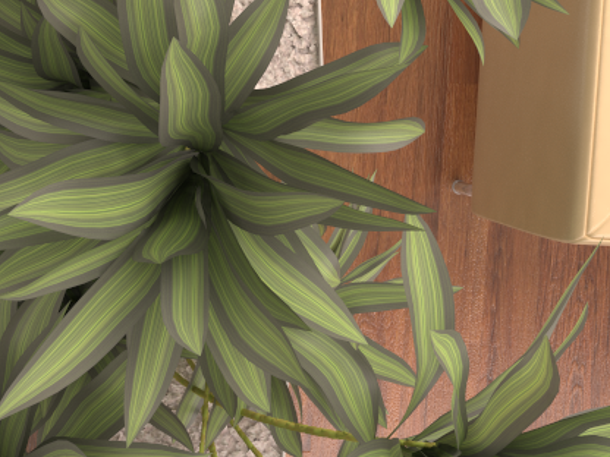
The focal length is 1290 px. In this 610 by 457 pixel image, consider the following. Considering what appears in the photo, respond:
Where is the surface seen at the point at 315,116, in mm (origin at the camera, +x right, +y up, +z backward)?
(12, 125, -1449)

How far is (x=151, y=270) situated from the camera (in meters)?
1.32

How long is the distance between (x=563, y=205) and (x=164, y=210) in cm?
86

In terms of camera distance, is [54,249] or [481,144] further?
[481,144]

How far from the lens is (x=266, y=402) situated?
4.68 ft

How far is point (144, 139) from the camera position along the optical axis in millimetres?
1515

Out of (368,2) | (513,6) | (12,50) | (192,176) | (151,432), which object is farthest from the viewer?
(368,2)

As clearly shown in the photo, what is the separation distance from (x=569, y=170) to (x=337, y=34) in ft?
2.69

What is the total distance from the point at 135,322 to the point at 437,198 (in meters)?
1.53

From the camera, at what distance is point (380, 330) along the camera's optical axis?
2.74 metres

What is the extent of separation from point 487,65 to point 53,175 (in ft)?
3.91

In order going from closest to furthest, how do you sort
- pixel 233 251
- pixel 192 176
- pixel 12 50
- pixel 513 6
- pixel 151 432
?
1. pixel 513 6
2. pixel 233 251
3. pixel 192 176
4. pixel 12 50
5. pixel 151 432

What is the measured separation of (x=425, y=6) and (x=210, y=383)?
135 centimetres

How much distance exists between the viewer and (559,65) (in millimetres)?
2052

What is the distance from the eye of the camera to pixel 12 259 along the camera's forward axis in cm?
137

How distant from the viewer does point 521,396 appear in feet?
4.42

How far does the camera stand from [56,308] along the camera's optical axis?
4.98 feet

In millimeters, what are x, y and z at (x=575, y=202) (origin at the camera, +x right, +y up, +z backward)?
(409, 39, -1968)

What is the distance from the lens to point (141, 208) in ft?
4.38

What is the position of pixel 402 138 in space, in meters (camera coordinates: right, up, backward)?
(0.13, 0.12, -1.71)

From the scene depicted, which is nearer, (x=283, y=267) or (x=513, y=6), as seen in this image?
(x=513, y=6)

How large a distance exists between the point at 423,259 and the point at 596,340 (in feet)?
4.70

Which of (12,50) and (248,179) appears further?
(12,50)
